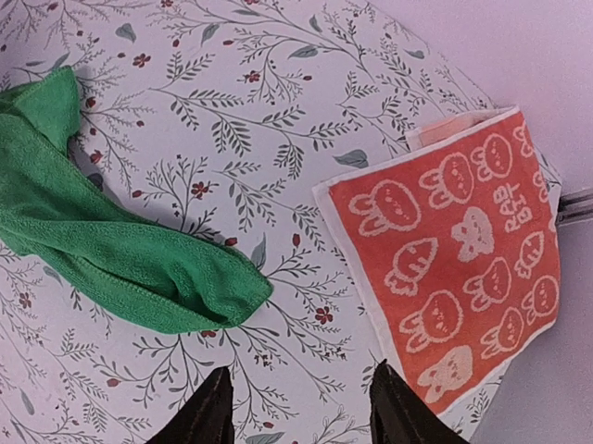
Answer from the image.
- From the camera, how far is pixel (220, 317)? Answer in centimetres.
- Approximately 21.3 centimetres
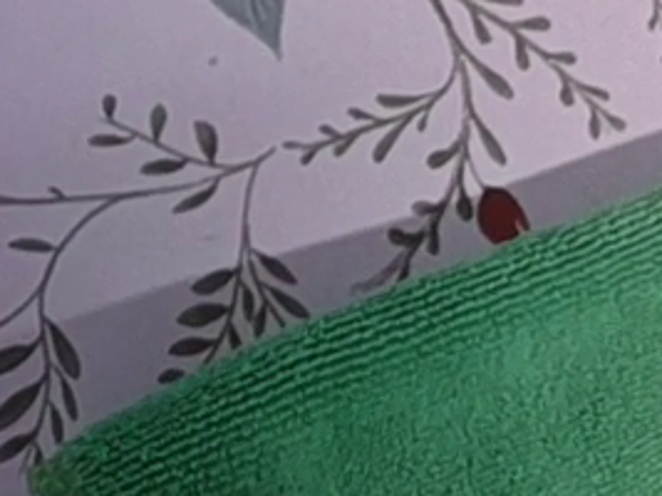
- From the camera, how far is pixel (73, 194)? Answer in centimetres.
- Approximately 11.5 centimetres
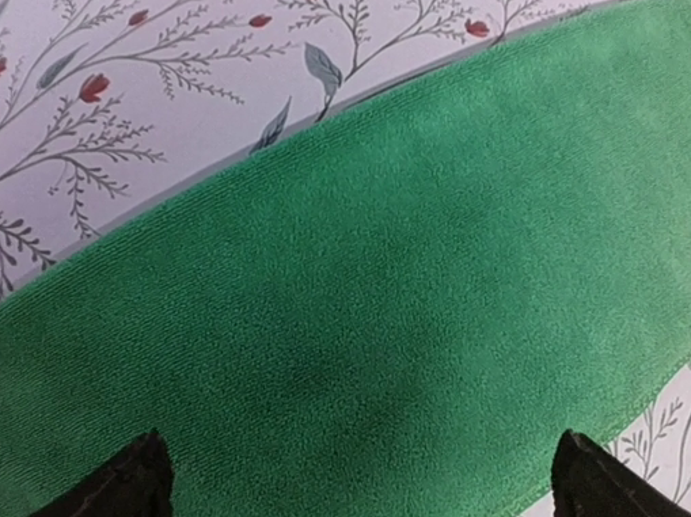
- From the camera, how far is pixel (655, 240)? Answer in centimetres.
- Approximately 15.4 centimetres
